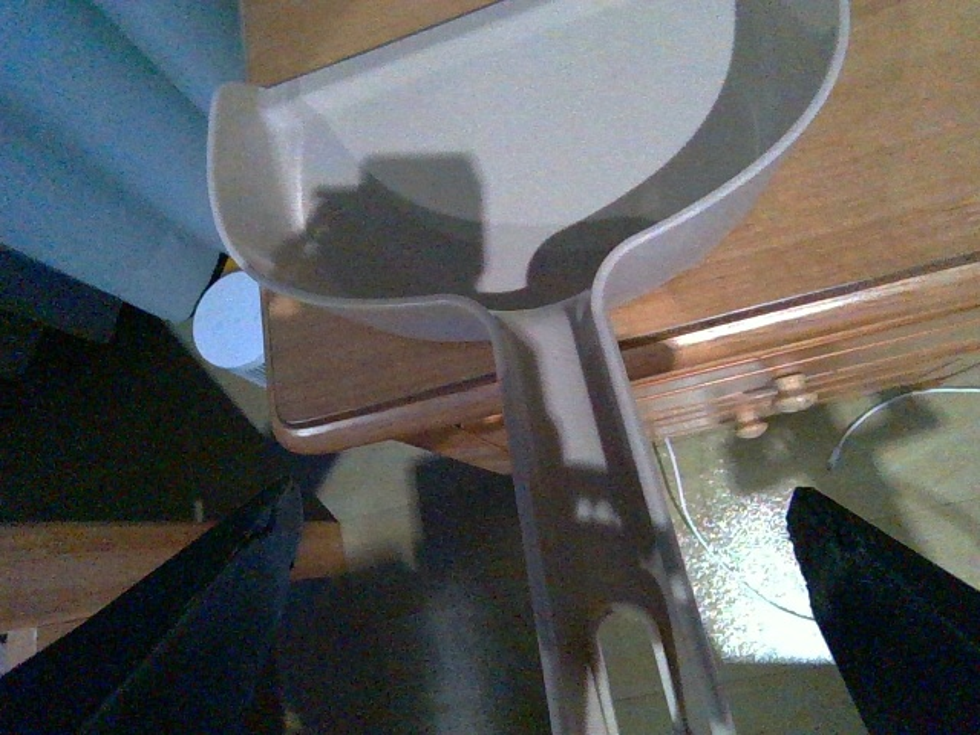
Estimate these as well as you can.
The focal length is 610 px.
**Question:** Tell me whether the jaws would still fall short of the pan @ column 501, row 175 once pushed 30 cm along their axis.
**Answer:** no

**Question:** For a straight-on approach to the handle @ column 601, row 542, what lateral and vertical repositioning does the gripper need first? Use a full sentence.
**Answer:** In the wrist camera view, aligning the jaws with the handle @ column 601, row 542 takes a move of 1.6 cm to the right and 2.9 cm down.

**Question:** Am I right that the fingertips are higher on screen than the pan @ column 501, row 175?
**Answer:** No.

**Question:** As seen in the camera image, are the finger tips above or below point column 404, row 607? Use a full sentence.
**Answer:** In the camera image, the finger tips are above point column 404, row 607.

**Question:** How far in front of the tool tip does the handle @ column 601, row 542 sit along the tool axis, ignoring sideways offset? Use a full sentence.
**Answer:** To be level with the handle @ column 601, row 542, the gripper must still advance 2.0 cm.

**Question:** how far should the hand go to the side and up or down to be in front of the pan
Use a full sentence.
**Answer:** The planar move that aligns the end effector with the pan is 0.4 cm to the left and 1.6 cm up.

